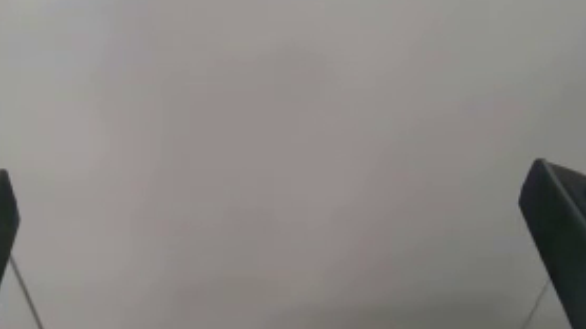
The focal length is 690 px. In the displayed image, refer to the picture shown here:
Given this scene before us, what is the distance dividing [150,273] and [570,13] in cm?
30.9

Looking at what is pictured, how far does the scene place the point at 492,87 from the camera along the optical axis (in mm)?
392

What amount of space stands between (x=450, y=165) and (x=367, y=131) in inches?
2.47

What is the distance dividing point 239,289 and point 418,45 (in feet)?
0.77

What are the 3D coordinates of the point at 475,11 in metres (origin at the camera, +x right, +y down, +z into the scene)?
(0.088, -0.075, 0.355)

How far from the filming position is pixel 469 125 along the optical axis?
41.0cm

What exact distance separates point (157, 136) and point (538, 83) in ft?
0.70

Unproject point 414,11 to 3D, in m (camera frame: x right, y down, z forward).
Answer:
(0.058, -0.074, 0.350)

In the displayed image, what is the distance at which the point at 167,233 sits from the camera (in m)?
0.45

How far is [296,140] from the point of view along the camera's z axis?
405 mm

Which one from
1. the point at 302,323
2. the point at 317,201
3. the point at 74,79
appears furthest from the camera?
the point at 302,323

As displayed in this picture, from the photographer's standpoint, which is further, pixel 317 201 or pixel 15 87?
pixel 317 201

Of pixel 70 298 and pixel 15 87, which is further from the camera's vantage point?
pixel 70 298

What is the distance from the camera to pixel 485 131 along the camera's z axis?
1.364ft

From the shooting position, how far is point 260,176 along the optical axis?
1.385 feet

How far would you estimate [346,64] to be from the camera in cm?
36.9

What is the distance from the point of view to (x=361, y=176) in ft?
1.42

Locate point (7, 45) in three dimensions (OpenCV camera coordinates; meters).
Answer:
(-0.144, -0.060, 0.336)

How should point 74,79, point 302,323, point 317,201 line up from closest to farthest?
point 74,79 → point 317,201 → point 302,323

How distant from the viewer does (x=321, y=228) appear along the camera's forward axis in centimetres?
46.5

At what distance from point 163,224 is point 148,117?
9.4cm

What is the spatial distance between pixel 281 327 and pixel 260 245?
0.11 metres

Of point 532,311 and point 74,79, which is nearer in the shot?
point 74,79
